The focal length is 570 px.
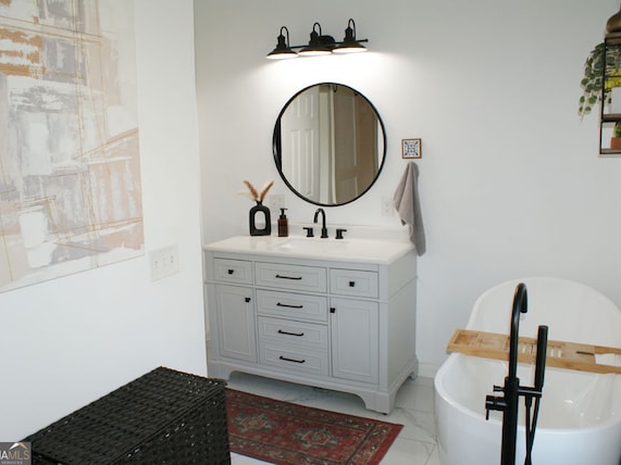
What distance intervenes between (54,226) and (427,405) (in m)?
2.46

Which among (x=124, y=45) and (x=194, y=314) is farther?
(x=194, y=314)

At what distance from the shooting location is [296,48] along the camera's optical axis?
3.71 meters

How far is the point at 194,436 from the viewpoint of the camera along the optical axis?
1575 mm

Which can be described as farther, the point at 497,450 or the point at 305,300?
the point at 305,300

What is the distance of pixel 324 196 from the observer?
382cm

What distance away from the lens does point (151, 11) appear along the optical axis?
1.97m

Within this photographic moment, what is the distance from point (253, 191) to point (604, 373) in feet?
7.94

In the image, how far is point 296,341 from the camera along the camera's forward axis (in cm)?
343

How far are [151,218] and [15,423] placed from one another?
0.78 m

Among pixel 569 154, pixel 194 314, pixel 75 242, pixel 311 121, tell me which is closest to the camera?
pixel 75 242

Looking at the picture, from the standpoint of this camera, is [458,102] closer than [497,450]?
No

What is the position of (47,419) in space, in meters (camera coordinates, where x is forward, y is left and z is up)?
(1.63, 0.76, -0.54)

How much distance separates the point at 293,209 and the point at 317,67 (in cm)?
97

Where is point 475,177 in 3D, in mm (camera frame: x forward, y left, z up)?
(3390, -991, 329)

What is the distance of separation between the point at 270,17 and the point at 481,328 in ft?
8.04

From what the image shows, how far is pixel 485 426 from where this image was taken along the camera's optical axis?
1868mm

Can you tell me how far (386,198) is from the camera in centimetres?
365

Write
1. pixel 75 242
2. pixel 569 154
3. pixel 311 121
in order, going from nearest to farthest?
pixel 75 242 → pixel 569 154 → pixel 311 121

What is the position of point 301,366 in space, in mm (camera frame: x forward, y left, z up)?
(3437, 53, -817)

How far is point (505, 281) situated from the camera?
3.32m

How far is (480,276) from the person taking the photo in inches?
137

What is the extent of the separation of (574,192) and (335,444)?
75.0 inches
